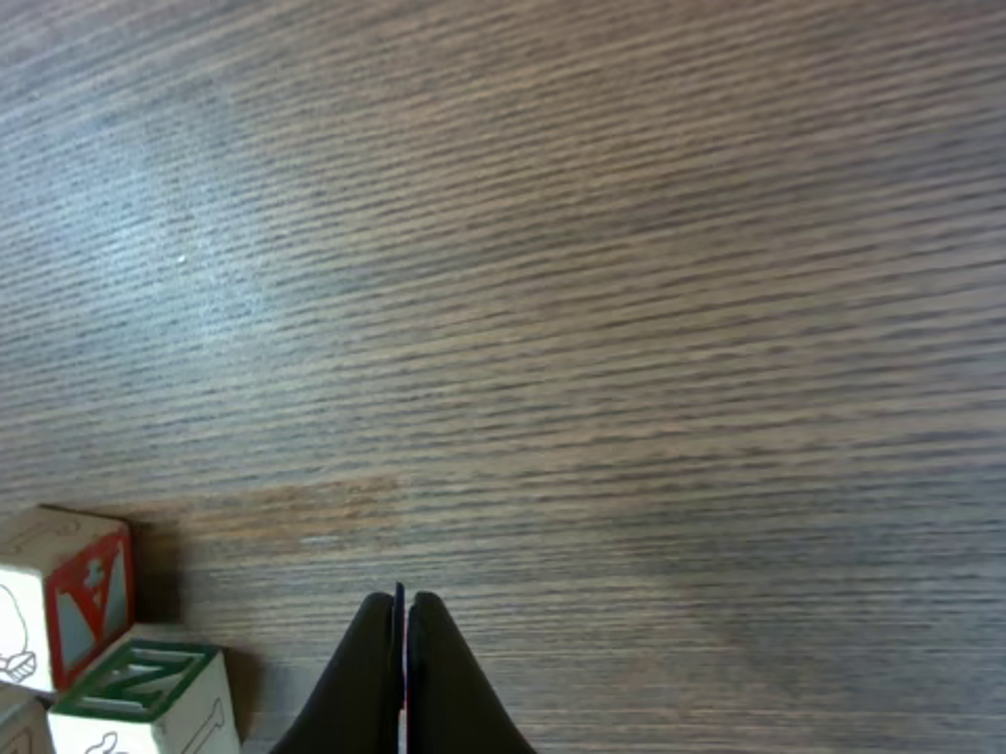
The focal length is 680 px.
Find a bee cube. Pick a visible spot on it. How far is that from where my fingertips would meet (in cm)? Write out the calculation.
Where the fingertips would meet: pixel (402, 625), depth ≈ 9.5 cm
Bee cube: pixel (36, 577), depth ≈ 14.3 cm
Forward = object depth - fingertip depth = 14.3 - 9.5 = 4.8 cm
Right of the fingertips ≈ -7.8 cm
Down from the fingertips ≈ 0.8 cm
Straight-line distance = √(forward² + right² + down²) = √(4.8² + (-7.8)² + 0.8²) = 9.2 cm
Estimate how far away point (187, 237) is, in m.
0.151
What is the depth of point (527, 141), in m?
0.129
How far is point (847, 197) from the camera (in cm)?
11.7
